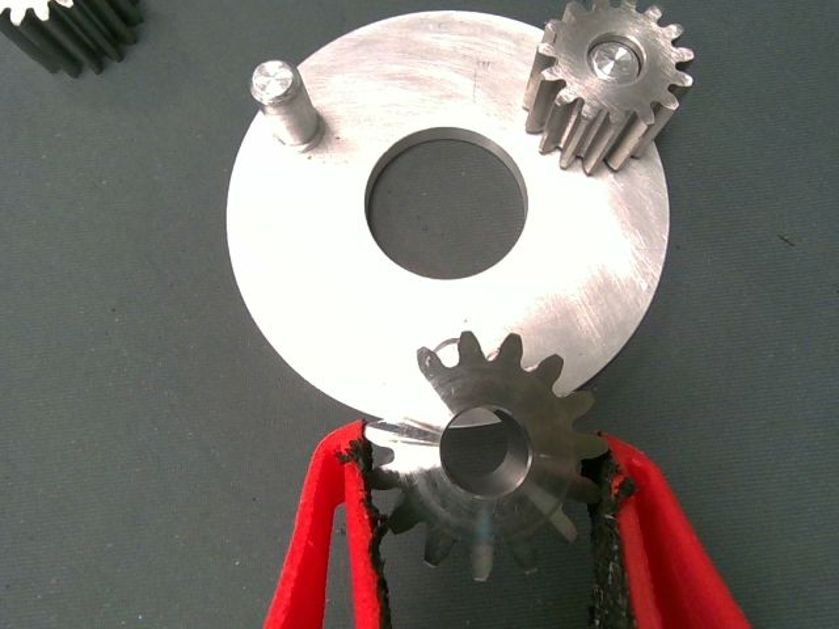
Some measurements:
Measuring in pixels up from the bottom edge of the photo, is the shiny carrier disc at a greater height than the bare pin?
[1] yes
[2] no
[2] no
One statement says the bare pin is right of the image centre; another says it is left. Which should be rejected, the second or the first?
[1] the first
[2] the second
[1] the first
Suppose the bare pin moved straight down the image without any sideways drift. Would it end up in the left half of the frame?
[1] yes
[2] no
[1] yes
